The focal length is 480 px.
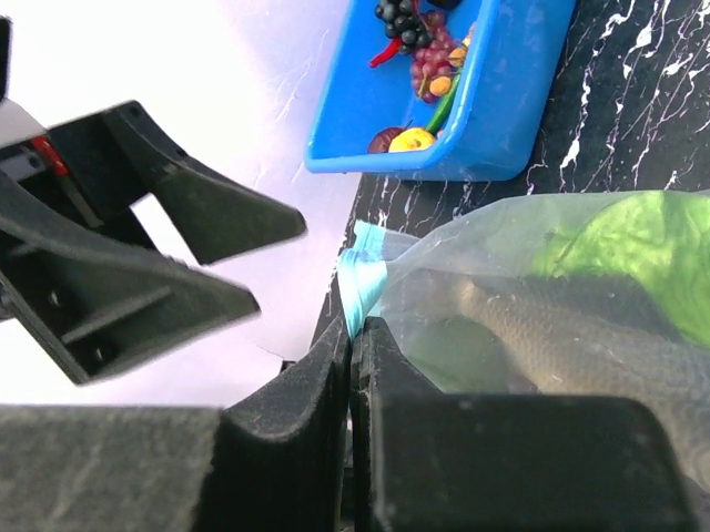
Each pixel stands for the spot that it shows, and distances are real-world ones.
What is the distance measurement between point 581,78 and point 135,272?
42.8cm

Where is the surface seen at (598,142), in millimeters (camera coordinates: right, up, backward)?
(214, 109, -410)

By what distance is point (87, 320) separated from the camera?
20.3 cm

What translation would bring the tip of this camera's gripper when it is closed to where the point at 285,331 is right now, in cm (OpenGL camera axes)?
(-11.3, -9.0, -64.8)

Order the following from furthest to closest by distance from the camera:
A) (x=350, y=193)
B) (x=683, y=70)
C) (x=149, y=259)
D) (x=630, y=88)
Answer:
1. (x=350, y=193)
2. (x=630, y=88)
3. (x=683, y=70)
4. (x=149, y=259)

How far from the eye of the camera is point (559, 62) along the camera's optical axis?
47.0cm

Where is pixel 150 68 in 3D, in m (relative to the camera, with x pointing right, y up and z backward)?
(-0.265, 0.257, -0.638)

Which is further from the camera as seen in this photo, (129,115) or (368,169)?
(368,169)

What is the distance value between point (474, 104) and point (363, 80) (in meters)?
0.293

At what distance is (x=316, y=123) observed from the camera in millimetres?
633

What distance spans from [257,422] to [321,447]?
12 mm

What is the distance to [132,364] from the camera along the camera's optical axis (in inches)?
8.21

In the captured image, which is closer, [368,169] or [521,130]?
[521,130]

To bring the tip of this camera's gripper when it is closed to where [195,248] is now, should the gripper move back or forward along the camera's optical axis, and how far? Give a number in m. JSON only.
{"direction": "forward", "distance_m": 0.135}

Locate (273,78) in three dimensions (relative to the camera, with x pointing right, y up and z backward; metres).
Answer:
(-0.118, 0.275, -0.713)

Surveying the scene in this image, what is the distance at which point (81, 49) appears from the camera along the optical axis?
0.601 m

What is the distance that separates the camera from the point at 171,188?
27.0cm

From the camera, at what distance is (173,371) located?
2.390 feet

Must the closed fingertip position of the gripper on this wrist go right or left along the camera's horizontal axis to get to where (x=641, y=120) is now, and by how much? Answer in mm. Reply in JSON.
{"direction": "right", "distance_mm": 235}

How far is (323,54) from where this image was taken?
74.0 cm

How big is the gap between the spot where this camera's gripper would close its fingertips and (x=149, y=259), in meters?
0.096

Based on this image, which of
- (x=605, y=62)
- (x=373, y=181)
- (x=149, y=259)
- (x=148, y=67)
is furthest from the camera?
(x=373, y=181)

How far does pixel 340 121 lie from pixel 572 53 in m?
0.297

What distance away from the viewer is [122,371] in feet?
0.686

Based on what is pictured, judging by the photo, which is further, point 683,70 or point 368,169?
point 368,169

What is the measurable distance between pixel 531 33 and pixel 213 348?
60.2 cm

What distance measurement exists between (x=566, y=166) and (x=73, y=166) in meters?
0.385
